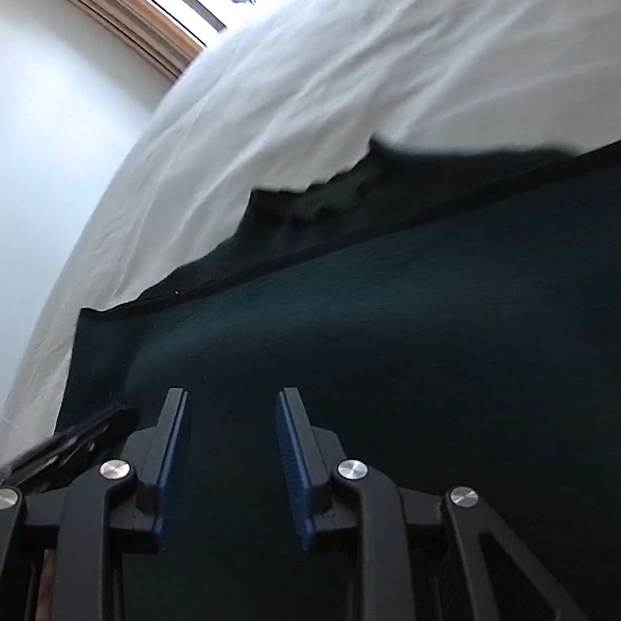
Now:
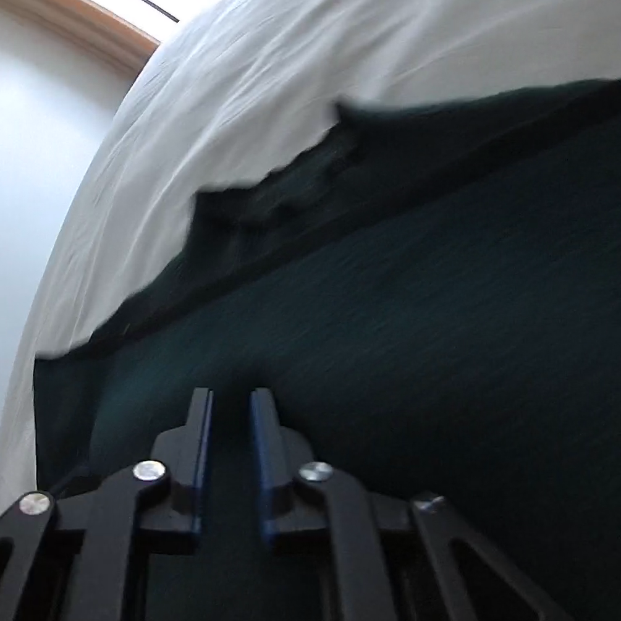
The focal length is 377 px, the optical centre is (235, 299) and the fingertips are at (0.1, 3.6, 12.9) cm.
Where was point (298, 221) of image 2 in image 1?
[334, 221]
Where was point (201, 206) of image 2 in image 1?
[255, 200]
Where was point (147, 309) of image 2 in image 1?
[197, 278]
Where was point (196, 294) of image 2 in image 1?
[249, 266]
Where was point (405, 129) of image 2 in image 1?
[417, 168]
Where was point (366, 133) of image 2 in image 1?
[389, 165]
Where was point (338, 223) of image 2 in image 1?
[362, 226]
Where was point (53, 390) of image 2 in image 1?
[94, 338]
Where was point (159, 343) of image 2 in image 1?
[206, 306]
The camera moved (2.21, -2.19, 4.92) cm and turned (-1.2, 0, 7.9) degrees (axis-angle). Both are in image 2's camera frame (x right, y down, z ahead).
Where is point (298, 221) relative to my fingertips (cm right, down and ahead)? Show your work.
Same point in image 1: (334, 221)
Lens distortion: too large to triangulate
Estimated depth ~ 15.0 cm
Right of the camera = (x - centre x) * depth / focal length = (298 - 235) * 15.0 / 377 = 2.5 cm
Down from the camera = (y - centre y) * depth / focal length = (221 - 299) * 15.0 / 377 = -3.1 cm
Offset = (right, down, depth) - fingertips = (2.5, -3.1, 15.0) - (0.1, 3.6, 12.9) = (2.4, -6.7, 2.1) cm
Would the fingertips close on that exact spot? no
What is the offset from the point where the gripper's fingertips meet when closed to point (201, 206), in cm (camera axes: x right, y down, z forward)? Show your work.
Same point in image 1: (255, 200)
Lens distortion: small
Without the rotation = (255, 200) rotated by (1.2, 0, -7.9) degrees = (241, 190)
Shift in x = 241 - 201 = 40 px
Pixels from centre = 241 - 235 = 6 px
Depth = (focal length * move right - pixels from centre * move ahead) / shift = (377 * 2.21 - 6 * 4.92) / 40 = (833.17 - 29.52) / 40 = 803.65 / 40 = 20.1 cm
Right of the camera ~ -1.9 cm
Down from the camera ~ -5.1 cm
Offset = (right, down, depth) - fingertips = (-1.9, -5.1, 20.1) - (0.1, 3.6, 12.9) = (-2.0, -8.7, 7.2) cm
Would the fingertips close on that exact spot? no
